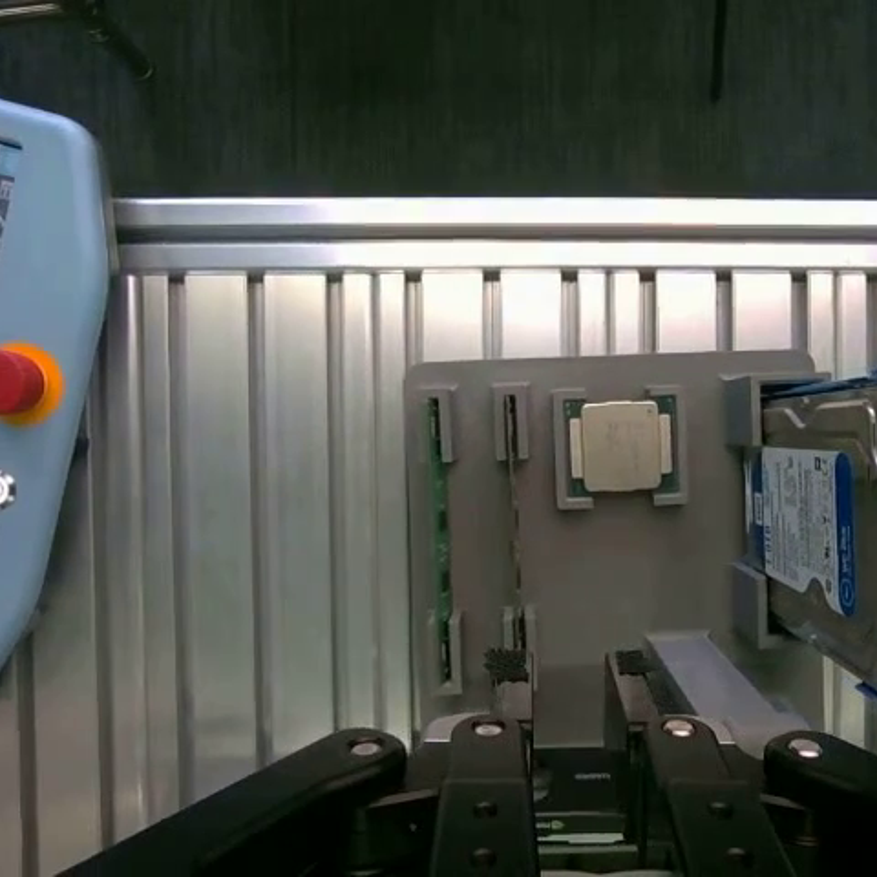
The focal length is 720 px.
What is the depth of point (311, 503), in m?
0.365
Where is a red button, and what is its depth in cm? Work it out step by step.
Location: (2, 382)
Edge pixels: (2, 351), (2, 413)
Span in pixels = 413 − 351 = 62 px
Physical span ≈ 2.7 cm
Distance from the camera = focal length × physical span / span in pixels = 720 × 2.7 / 62 = 31.4 cm
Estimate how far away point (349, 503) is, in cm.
36.6
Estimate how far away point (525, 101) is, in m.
1.215
